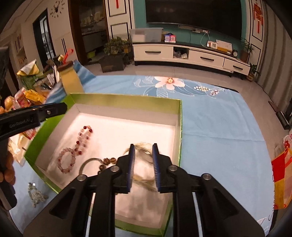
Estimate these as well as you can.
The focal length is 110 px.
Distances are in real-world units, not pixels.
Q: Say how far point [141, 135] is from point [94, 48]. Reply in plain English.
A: approx 136.5 inches
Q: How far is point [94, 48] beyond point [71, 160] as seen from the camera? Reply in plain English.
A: Roughly 94.0 inches.
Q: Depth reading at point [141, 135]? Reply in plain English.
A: The camera is 9.1 inches from point [141, 135].
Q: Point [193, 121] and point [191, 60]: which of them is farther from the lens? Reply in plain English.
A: I think point [191, 60].
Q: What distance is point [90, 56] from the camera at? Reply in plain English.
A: The depth is 97.3 inches.
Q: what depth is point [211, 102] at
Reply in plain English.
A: The camera is 11.8 inches from point [211, 102].
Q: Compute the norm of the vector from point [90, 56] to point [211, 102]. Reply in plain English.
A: The distance is about 126.6 inches.
